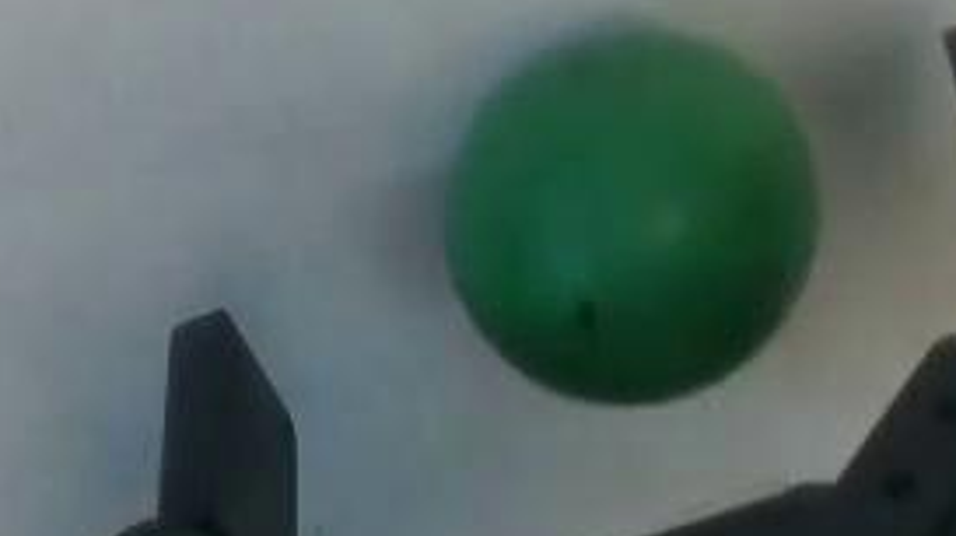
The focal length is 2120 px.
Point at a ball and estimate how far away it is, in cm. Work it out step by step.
Pixel: (632, 211)
Opposite edges: (630, 26), (630, 404)
Size in pixels = 404 − 26 = 378 px
Physical size ≈ 4.3 cm
Distance from the camera = focal length × physical size / size in pixels = 2120 × 4.3 / 378 = 24.1 cm
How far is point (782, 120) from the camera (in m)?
0.238
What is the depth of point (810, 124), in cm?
26.3
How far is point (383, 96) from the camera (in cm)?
26.6
